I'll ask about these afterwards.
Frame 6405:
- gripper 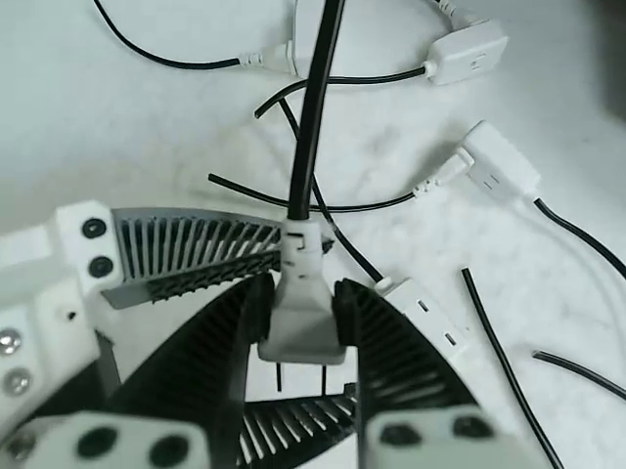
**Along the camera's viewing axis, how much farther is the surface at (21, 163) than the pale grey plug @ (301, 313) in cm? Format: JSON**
{"value_cm": 17}

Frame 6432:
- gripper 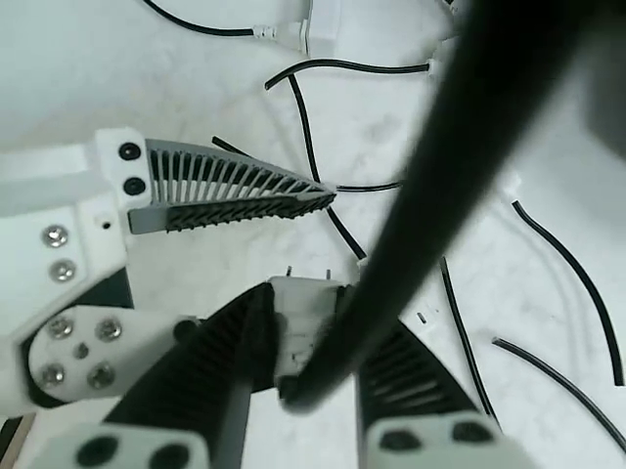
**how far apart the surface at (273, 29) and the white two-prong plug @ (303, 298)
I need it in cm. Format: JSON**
{"value_cm": 24}

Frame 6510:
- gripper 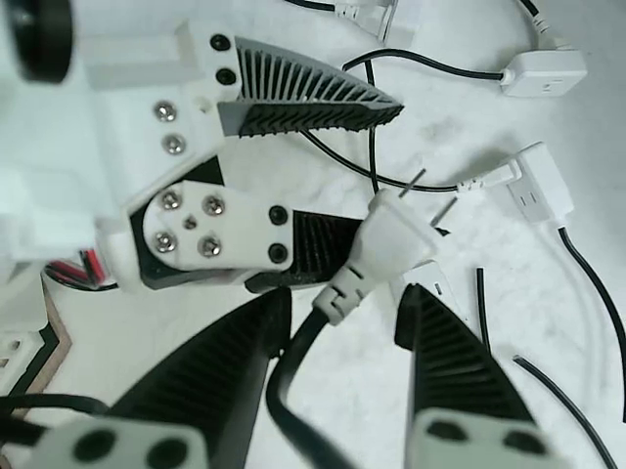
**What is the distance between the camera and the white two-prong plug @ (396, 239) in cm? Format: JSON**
{"value_cm": 13}

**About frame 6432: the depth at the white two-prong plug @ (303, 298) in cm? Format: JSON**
{"value_cm": 12}

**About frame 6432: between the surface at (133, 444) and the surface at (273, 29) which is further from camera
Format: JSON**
{"value": "surface at (273, 29)"}

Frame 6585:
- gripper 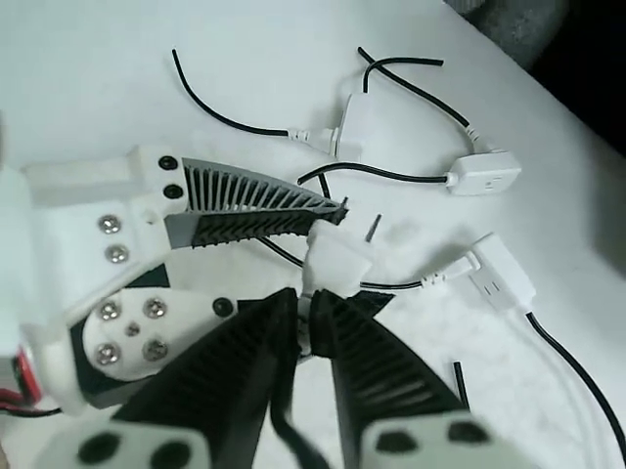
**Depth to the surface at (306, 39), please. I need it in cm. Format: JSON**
{"value_cm": 39}

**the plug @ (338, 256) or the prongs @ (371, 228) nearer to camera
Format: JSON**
{"value": "plug"}

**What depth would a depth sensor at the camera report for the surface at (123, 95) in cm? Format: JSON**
{"value_cm": 33}

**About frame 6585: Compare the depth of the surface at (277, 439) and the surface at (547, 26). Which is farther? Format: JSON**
{"value": "surface at (547, 26)"}

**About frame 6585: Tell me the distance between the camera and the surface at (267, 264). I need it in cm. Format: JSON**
{"value_cm": 29}

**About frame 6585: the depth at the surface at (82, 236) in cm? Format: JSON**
{"value_cm": 10}

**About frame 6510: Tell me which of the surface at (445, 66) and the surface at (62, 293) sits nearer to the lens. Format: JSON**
{"value": "surface at (62, 293)"}

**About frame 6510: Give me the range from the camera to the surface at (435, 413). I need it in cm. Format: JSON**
{"value_cm": 8}

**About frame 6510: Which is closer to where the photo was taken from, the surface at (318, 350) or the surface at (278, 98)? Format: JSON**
{"value": "surface at (278, 98)"}

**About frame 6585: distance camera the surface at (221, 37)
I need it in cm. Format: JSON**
{"value_cm": 37}

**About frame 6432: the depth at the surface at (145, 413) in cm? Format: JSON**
{"value_cm": 8}

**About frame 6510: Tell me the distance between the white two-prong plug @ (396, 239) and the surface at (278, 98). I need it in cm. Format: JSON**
{"value_cm": 6}

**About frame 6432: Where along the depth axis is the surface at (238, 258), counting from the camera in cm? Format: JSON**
{"value_cm": 27}

